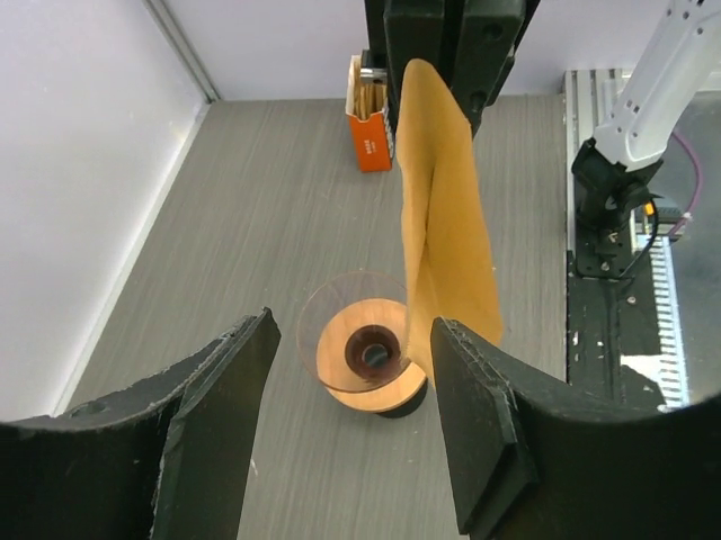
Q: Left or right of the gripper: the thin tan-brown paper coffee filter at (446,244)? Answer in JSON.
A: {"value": "right"}
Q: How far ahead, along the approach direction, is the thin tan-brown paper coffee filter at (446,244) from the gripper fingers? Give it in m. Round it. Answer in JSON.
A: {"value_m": 0.03}
